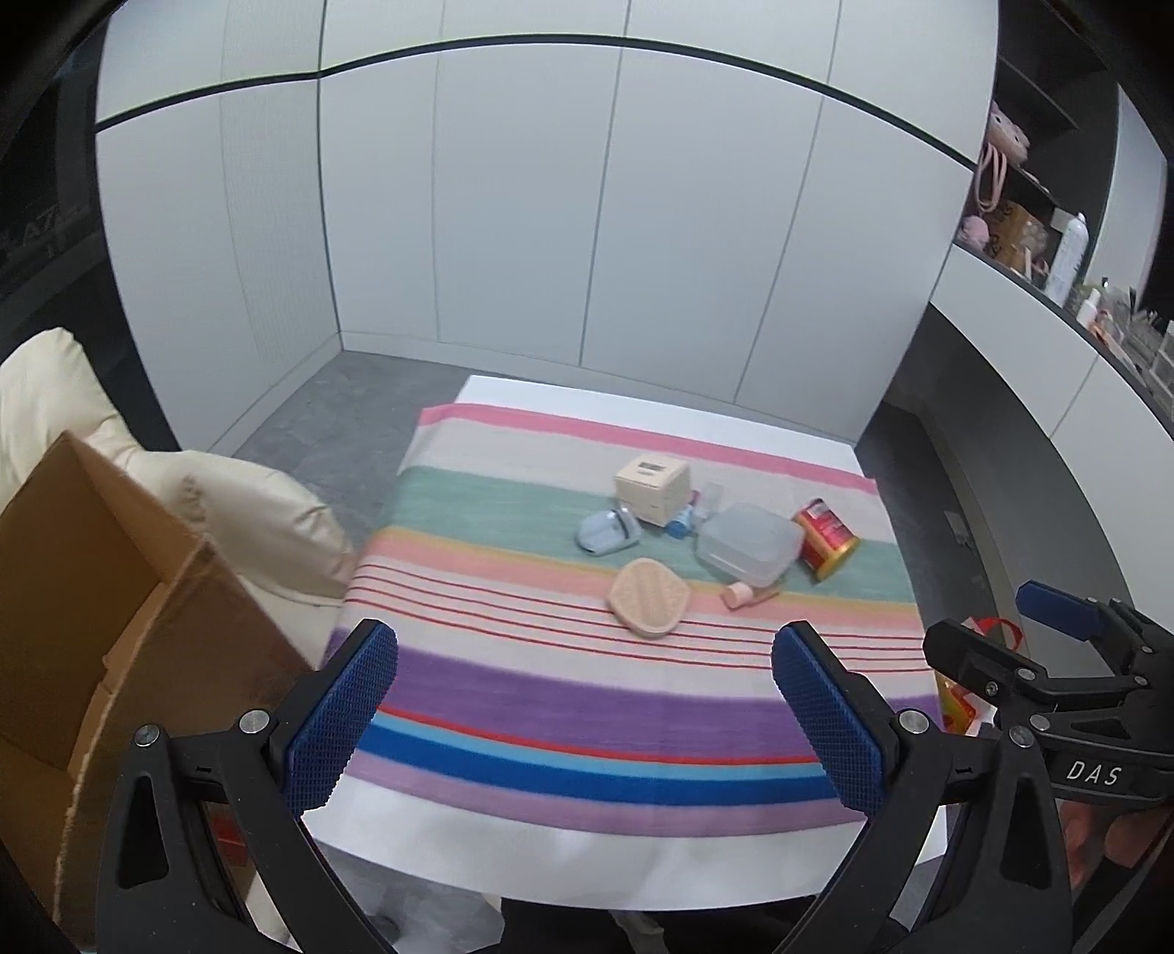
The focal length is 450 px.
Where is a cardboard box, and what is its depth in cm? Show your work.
Position in the image: (654, 485)
Edges: (631, 509), (680, 460)
Span in pixels = √((680 - 631)² + (509 - 460)²) = 69 px
Actual span ≈ 6.3 cm
Depth = focal length × actual span / span in pixels = 450 × 6.3 / 69 = 41.1 cm
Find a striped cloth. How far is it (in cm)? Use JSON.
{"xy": [523, 707], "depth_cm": 29.6}
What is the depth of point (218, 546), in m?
0.34
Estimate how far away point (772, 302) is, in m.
1.02
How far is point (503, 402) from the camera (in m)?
0.53
